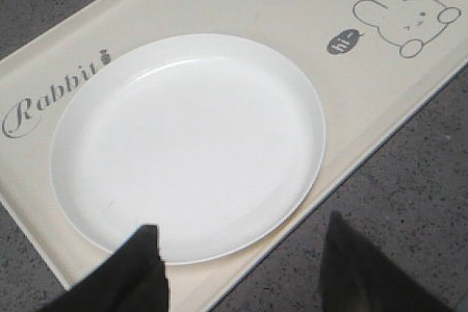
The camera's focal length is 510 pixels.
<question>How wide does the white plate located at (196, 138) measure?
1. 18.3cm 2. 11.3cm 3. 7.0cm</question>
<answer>1</answer>
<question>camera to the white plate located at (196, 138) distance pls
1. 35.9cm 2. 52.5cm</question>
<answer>1</answer>
